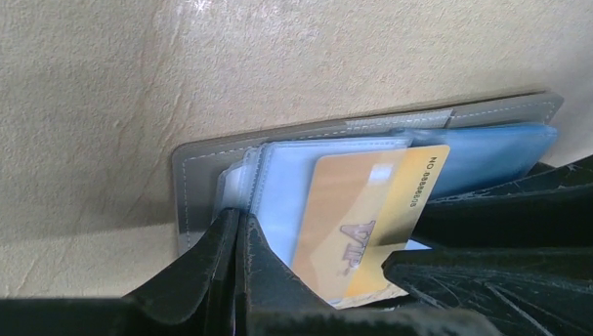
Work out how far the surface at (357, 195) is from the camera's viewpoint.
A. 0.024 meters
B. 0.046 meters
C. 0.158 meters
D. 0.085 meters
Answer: C
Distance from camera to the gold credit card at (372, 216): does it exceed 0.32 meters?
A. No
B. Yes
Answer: A
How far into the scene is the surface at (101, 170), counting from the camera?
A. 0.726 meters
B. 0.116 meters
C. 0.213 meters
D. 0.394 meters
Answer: B
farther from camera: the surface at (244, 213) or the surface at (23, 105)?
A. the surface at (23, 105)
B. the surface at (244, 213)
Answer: B
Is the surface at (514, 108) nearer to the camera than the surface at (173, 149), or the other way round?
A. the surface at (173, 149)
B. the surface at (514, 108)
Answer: A
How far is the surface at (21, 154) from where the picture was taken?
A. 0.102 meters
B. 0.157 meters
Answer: A
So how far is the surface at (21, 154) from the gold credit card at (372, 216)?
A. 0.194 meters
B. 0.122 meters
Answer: B
